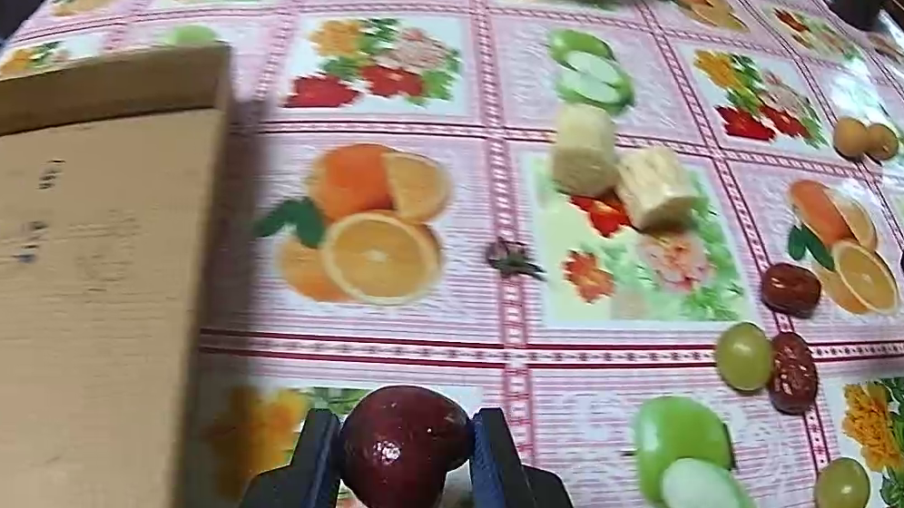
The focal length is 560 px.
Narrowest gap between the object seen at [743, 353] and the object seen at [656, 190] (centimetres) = 6
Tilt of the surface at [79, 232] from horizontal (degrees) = 3
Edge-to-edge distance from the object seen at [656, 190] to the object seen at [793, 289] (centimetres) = 4
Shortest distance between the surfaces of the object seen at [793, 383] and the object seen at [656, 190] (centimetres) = 7
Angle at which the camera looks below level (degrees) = 52
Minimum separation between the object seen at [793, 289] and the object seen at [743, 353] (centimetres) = 3
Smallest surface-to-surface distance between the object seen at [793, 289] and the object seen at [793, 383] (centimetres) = 2
